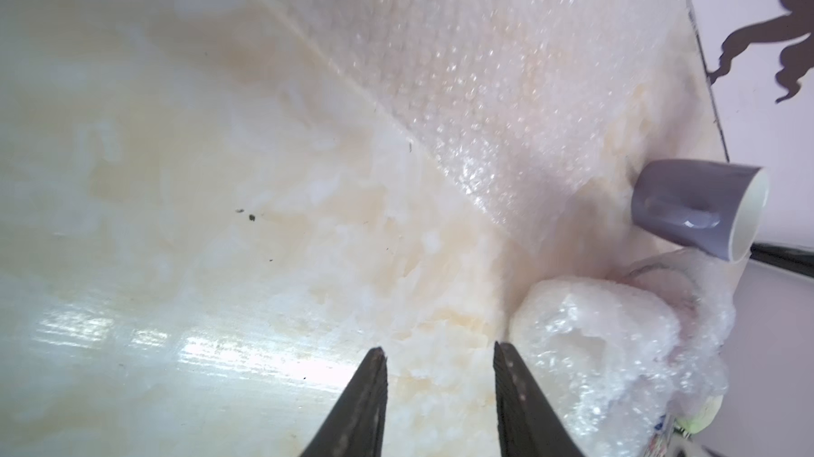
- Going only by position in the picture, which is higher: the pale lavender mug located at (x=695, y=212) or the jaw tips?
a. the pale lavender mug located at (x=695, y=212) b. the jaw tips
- a. the pale lavender mug located at (x=695, y=212)
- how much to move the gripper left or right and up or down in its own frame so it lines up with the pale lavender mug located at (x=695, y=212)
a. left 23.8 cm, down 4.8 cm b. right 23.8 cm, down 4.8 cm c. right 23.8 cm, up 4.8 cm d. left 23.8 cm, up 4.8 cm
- b. right 23.8 cm, down 4.8 cm
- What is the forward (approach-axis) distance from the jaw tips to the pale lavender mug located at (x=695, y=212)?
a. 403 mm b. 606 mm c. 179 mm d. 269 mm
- c. 179 mm
